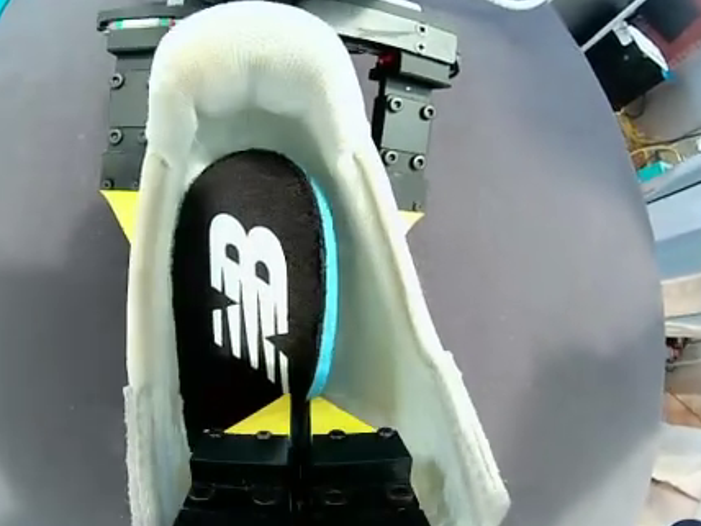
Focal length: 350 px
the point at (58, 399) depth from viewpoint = 4.7 inches
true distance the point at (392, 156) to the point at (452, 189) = 3.4 inches
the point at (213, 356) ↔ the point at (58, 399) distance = 4.5 inches
